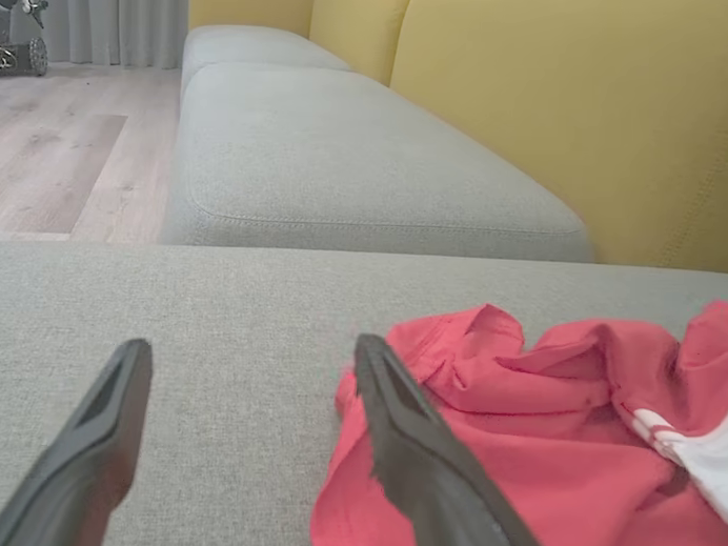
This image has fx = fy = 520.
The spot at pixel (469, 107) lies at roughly 117 cm from the camera.
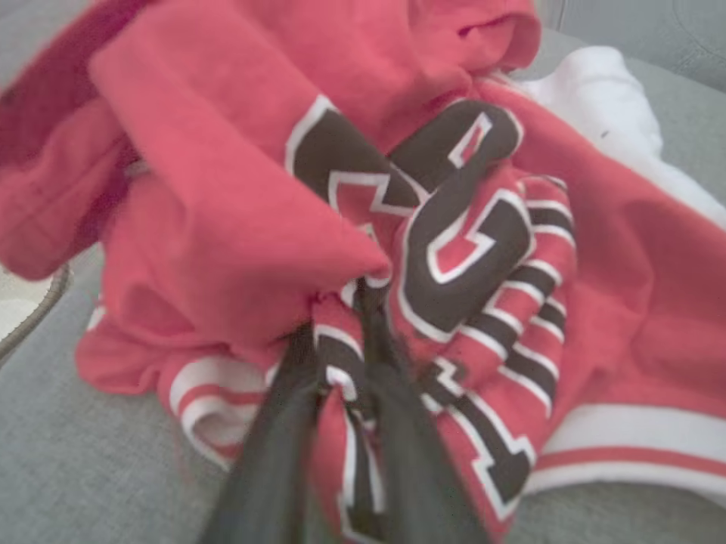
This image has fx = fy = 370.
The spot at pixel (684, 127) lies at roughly 17 cm from the camera.
